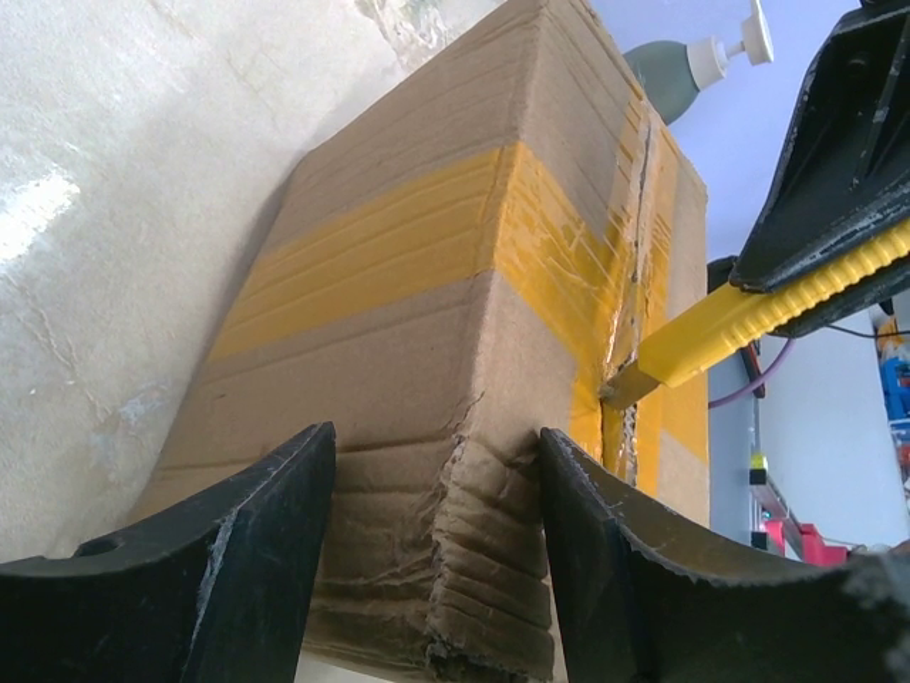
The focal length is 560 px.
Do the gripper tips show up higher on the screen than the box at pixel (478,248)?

No.

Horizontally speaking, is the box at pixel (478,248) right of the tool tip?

Yes.

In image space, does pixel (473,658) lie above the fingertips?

No.

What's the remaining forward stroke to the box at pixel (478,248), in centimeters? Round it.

Around 4cm.

